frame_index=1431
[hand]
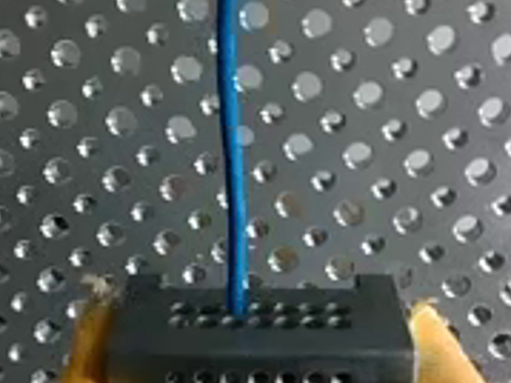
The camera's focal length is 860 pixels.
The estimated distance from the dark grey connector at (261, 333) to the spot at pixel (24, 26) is 193 millimetres.
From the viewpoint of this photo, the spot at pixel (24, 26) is 280 millimetres away.
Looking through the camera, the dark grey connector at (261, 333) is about 118 millimetres away.
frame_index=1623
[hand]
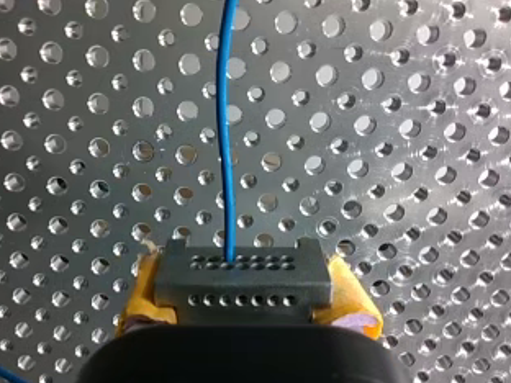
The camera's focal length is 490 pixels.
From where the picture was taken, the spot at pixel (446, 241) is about 243 millimetres away.
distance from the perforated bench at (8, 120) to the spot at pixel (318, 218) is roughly 150 millimetres
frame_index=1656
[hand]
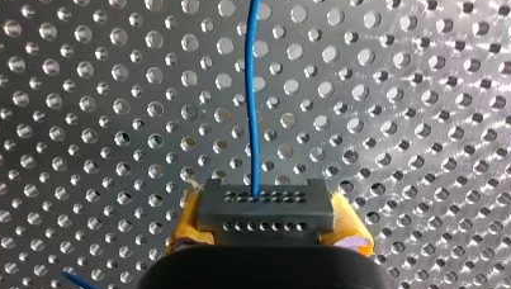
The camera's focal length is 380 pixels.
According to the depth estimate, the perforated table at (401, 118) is 227 millimetres from the camera.
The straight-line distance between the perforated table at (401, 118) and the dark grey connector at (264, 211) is 145 millimetres.
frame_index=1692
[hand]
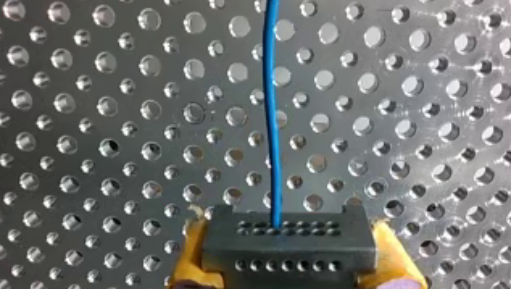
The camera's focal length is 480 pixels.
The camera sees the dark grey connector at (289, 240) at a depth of 117 millimetres.
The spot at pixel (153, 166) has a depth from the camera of 239 millimetres.
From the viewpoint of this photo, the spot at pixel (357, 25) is 216 millimetres away.
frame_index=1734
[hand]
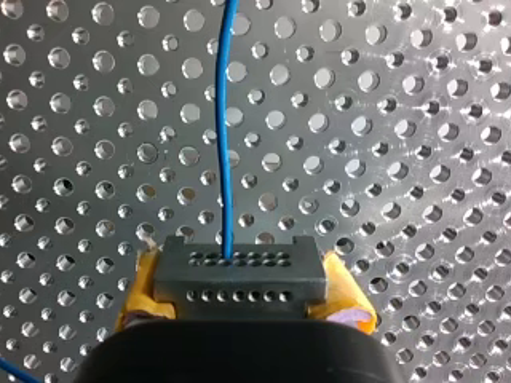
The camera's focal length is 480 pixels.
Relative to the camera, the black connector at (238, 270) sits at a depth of 117 millimetres.
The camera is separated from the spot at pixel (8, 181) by 229 millimetres.
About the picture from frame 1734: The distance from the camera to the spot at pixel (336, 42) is 218 millimetres.
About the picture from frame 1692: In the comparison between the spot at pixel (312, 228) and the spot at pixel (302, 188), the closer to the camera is the spot at pixel (312, 228).
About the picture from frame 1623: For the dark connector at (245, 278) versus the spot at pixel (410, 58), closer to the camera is the dark connector at (245, 278).
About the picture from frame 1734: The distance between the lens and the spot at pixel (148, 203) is 234 millimetres.
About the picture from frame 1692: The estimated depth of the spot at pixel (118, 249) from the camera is 251 millimetres.
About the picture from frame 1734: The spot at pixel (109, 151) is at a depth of 228 millimetres.
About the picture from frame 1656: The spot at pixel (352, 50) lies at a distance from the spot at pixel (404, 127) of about 56 millimetres.
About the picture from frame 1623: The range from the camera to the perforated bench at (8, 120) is 221 millimetres.
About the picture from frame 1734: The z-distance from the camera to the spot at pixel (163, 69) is 218 millimetres.
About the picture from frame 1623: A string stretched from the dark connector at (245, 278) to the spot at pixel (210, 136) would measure 122 millimetres.
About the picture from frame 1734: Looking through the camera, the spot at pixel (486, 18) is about 218 millimetres away.
